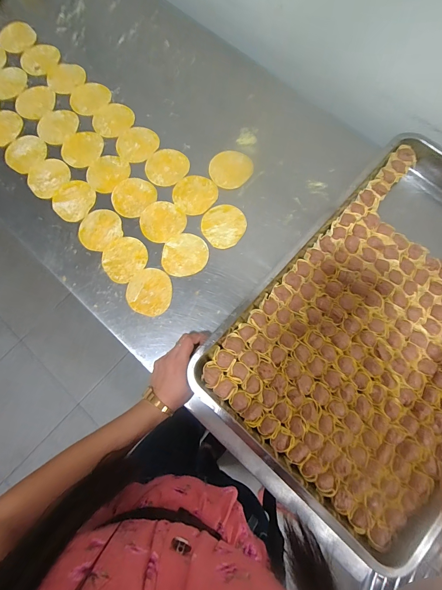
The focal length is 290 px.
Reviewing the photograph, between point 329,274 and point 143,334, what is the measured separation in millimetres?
329

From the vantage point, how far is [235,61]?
0.62 m

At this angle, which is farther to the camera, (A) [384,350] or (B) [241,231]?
(B) [241,231]

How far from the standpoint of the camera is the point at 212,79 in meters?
0.62

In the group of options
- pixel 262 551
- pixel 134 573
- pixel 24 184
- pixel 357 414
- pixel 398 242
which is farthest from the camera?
pixel 24 184

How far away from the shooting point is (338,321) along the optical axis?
18.37 inches

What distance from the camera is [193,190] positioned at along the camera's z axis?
557 millimetres

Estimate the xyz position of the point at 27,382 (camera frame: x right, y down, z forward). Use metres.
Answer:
(-0.858, 0.388, 1.298)

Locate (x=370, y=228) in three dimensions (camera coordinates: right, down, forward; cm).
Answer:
(25.7, -11.5, 50.3)

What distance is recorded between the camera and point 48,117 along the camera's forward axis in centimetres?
59.6

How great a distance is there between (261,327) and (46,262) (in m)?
0.41

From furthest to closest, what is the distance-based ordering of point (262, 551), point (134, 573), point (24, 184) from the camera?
point (24, 184), point (262, 551), point (134, 573)

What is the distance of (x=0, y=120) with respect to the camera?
0.58 m

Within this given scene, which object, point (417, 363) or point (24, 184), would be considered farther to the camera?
point (24, 184)

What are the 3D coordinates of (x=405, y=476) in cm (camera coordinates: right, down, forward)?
(25.9, 25.5, 41.0)

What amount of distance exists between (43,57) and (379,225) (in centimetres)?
76.7

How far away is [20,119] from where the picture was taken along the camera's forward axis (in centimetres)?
59.4

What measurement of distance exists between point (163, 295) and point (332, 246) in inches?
11.87

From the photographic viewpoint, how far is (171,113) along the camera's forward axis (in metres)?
0.59

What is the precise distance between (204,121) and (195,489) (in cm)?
64.0

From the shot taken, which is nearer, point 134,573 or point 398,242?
point 134,573

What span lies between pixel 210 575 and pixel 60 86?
2.703 ft

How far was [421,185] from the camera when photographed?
55.4 cm
